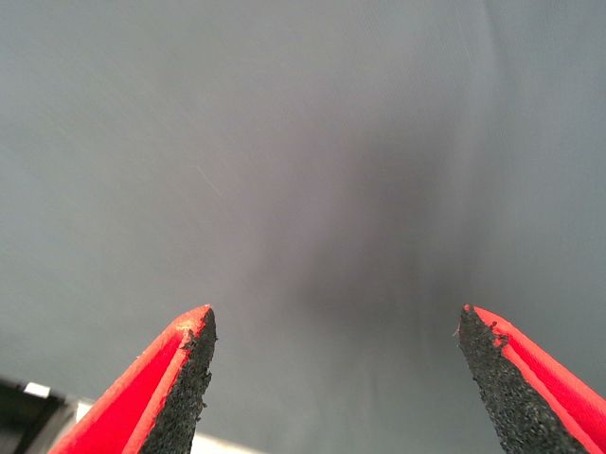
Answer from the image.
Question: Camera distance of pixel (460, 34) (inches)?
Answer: 6.2 in

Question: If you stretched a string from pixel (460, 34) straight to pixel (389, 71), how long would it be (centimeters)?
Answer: 3.4 cm

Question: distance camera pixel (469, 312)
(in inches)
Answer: 3.7 in

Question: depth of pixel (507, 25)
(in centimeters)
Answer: 15.7 cm

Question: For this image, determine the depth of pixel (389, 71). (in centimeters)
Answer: 16.2 cm

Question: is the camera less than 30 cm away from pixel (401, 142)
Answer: Yes

